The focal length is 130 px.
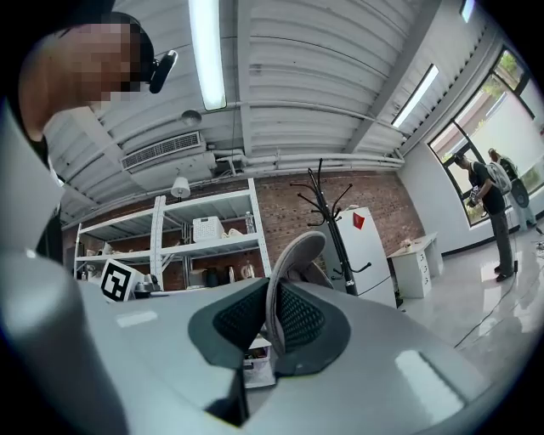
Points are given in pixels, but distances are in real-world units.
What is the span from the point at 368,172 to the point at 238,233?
9.880 feet

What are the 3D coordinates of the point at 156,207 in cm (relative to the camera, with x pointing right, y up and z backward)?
(-118.1, 8.4, -103.0)

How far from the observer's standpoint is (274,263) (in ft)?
5.213

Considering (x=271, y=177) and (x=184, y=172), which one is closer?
(x=184, y=172)

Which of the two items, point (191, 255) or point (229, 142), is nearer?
point (191, 255)

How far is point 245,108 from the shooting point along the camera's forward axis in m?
1.128

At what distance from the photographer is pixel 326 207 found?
748 mm

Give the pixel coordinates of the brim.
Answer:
(292, 263)

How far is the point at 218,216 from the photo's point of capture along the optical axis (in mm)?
1531

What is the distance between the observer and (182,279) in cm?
137.6

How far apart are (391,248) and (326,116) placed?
8.144ft

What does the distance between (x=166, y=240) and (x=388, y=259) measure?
11.669 ft

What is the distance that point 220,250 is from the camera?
134.8cm

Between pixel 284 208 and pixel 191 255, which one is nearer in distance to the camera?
pixel 191 255

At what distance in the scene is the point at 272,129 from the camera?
5.429ft

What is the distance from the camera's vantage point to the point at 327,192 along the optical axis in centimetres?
210.8

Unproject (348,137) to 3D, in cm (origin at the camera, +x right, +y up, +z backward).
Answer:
(138.6, 146.1, -195.9)

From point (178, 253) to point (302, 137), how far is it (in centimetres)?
229.5
